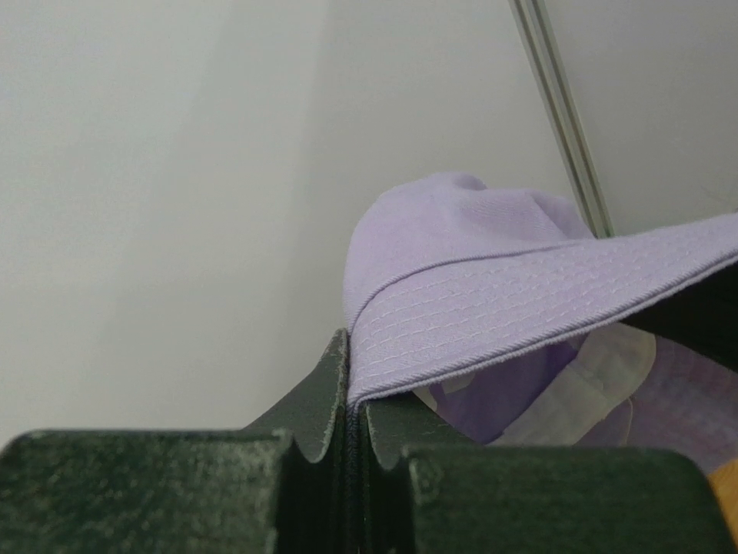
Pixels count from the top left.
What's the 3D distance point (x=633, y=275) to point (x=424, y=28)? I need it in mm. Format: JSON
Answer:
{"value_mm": 615}
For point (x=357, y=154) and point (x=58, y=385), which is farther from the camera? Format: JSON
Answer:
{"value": "point (x=357, y=154)"}
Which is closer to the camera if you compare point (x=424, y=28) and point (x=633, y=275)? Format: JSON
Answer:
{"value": "point (x=633, y=275)"}
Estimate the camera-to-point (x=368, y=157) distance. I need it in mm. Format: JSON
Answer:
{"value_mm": 649}
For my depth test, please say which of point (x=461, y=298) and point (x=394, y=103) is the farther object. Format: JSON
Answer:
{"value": "point (x=394, y=103)"}
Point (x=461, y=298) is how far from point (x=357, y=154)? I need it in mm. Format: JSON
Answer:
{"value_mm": 542}
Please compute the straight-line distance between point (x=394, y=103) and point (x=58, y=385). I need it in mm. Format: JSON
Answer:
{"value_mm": 515}
